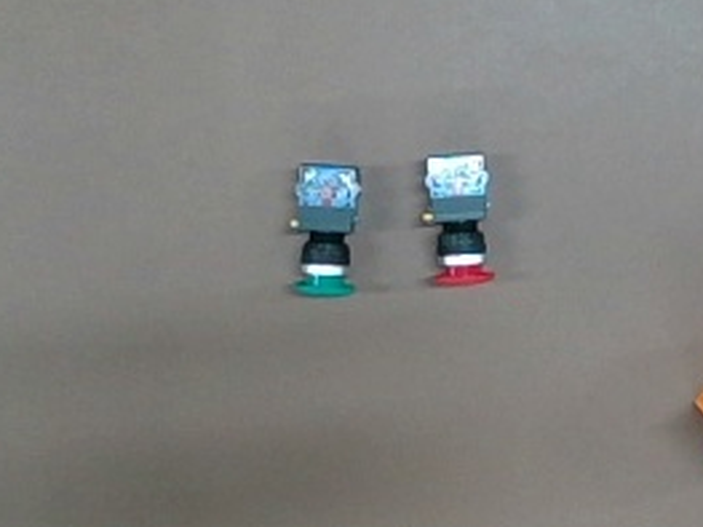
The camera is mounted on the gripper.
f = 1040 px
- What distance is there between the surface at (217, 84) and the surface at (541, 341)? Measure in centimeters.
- 25.5 cm
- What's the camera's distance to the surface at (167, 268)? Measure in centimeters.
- 66.1 cm
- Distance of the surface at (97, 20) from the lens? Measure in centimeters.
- 64.5 cm
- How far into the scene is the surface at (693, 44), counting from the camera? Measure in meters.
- 0.608 m
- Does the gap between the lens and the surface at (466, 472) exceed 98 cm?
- no
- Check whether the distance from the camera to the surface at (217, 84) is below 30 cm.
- no
